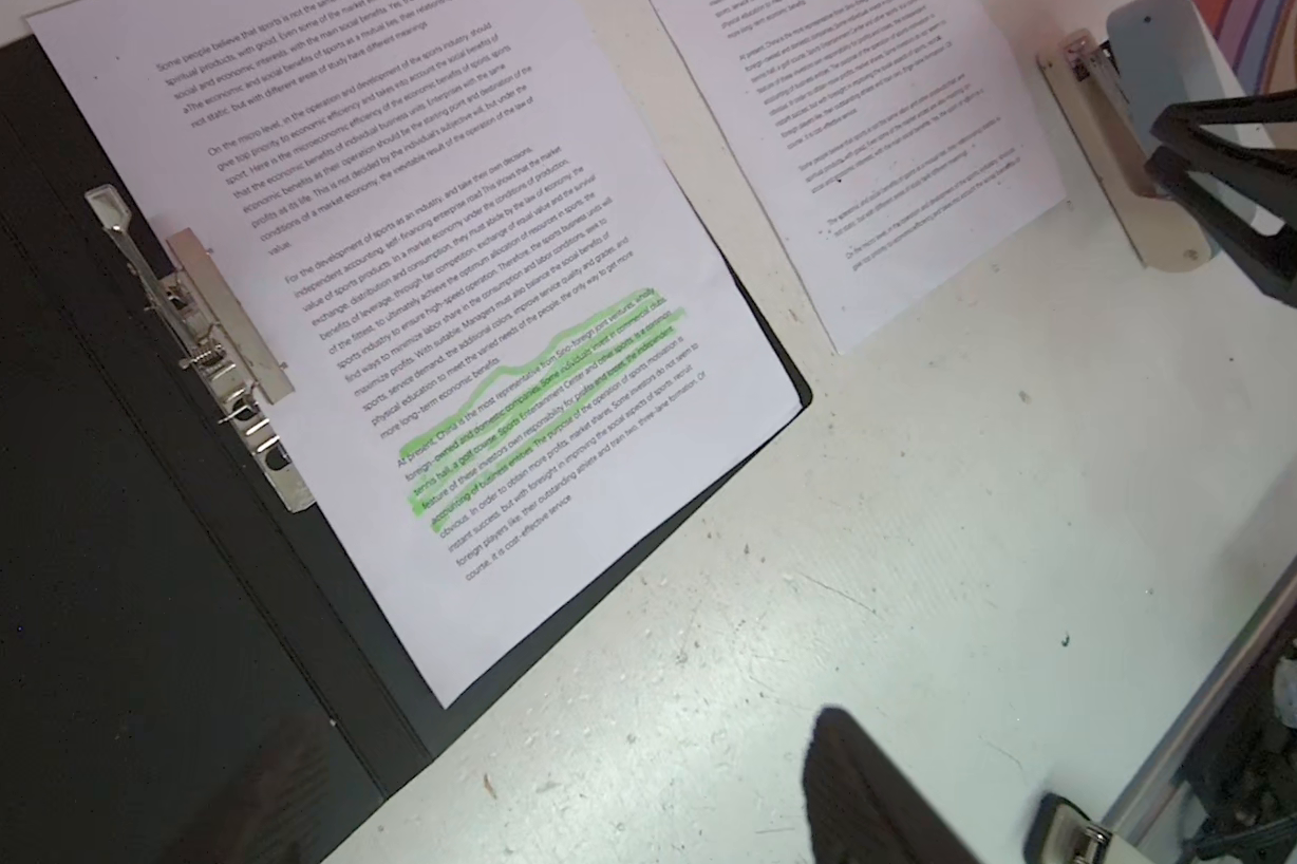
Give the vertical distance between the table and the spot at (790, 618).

0.0 centimetres

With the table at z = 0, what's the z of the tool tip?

20.3 centimetres

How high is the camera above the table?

30.0 centimetres

